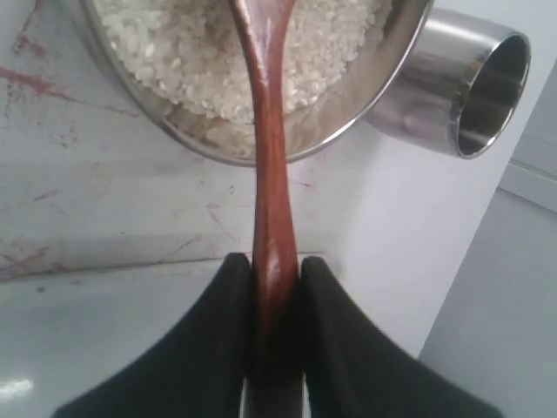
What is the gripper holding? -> A long reddish-brown stick or utensil handle
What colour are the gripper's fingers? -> The gripper's fingers are black.
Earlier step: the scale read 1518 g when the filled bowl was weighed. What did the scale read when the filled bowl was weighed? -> 1518 g
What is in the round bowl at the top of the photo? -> White grains that look like rice
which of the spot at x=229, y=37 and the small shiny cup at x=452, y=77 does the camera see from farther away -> The small shiny cup at x=452, y=77
